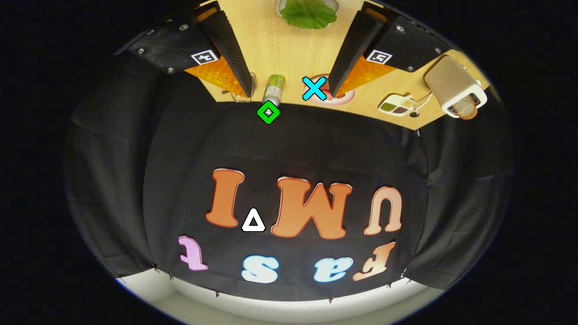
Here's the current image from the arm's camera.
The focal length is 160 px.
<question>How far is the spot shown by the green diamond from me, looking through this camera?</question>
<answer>44.1 cm</answer>
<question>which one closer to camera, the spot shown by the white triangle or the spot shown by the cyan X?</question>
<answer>the spot shown by the cyan X</answer>
